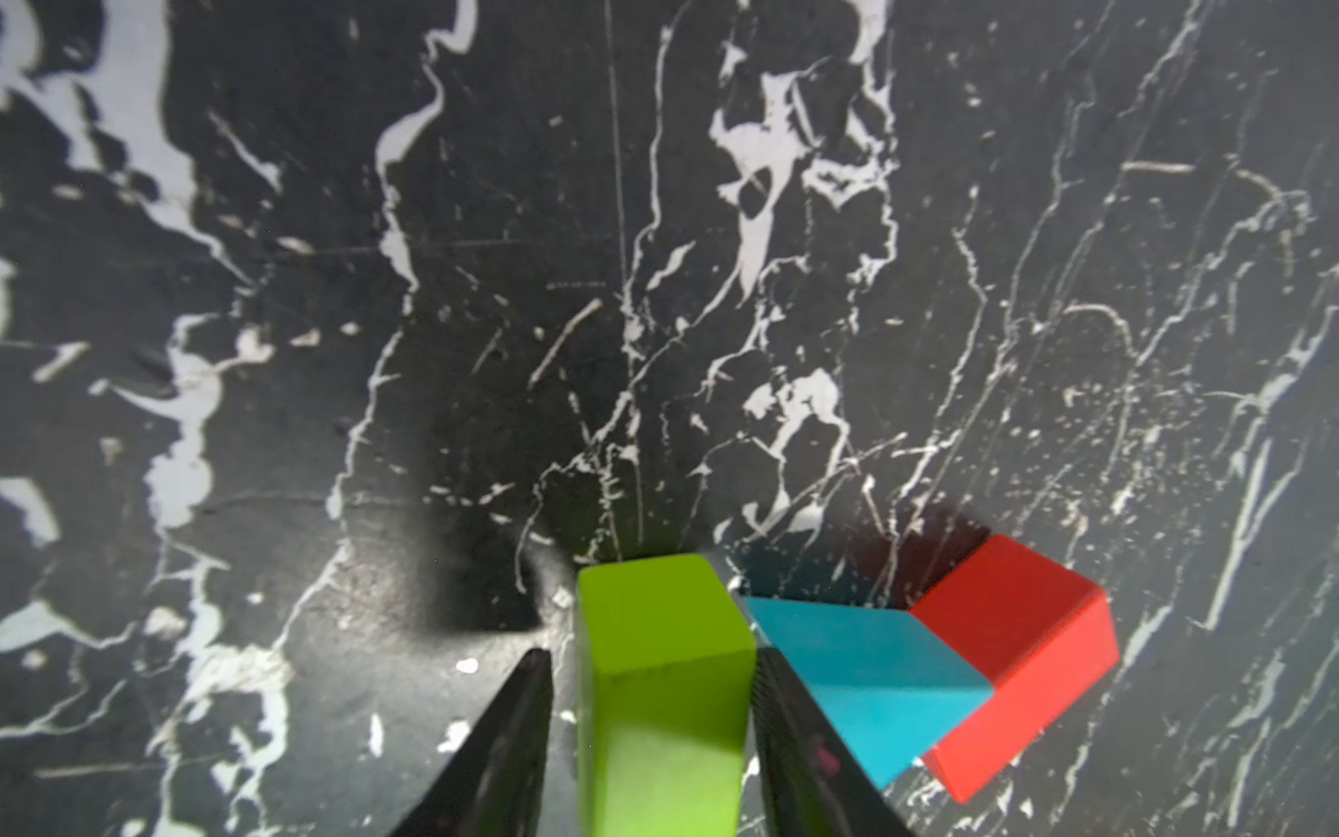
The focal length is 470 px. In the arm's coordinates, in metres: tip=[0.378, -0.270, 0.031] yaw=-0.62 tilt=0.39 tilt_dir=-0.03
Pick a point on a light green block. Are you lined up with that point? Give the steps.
Light green block: at (663, 689)
Spot straight below the gripper: (654, 675)
Gap right in the image: about -0.004 m
Gap up in the image: about 0.011 m, after correcting for the viewing angle (in raw pixels, the point is below the landing spot)
Image right, in the arm's axes = (cos(yaw), sin(yaw)) = (cos(-0.62), sin(-0.62)) = (0.814, -0.581)
Image up, in the arm's axes = (-sin(yaw), cos(yaw)) = (0.581, 0.814)
Move = gap right * image right + gap up * image up = -0.004 * (0.814, -0.581) + 0.011 * (0.581, 0.814) = (0.003, 0.011) m
New position = tip + move = (0.378, -0.270) + (0.003, 0.011) = (0.381, -0.259) m
Distance to move = sqrt(0.003^2 + 0.011^2) = 0.011 m
Lined up (within 0.02 m)? 0.011 < 0.02, so yes
